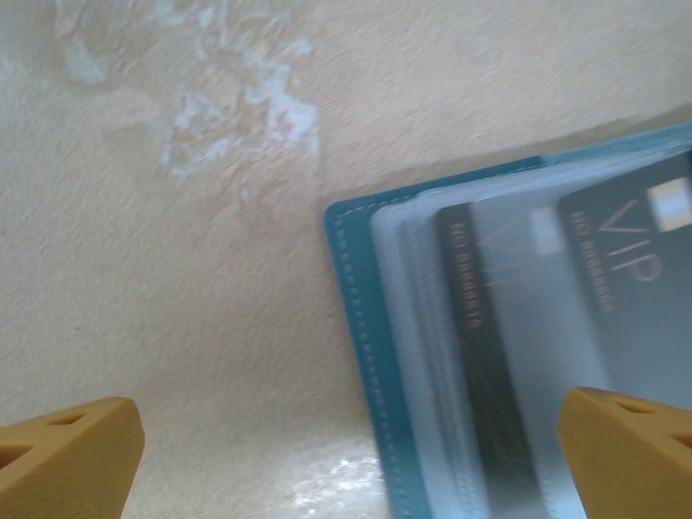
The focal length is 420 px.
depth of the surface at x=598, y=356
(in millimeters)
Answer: 103
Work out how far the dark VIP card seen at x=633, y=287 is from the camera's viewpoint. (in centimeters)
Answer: 10.1
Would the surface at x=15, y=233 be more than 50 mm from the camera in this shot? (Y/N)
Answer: Y
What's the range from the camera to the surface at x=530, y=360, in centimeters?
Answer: 10.2
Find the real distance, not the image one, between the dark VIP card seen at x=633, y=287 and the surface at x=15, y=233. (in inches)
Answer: 6.1
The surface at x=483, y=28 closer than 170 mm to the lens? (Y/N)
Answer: Y
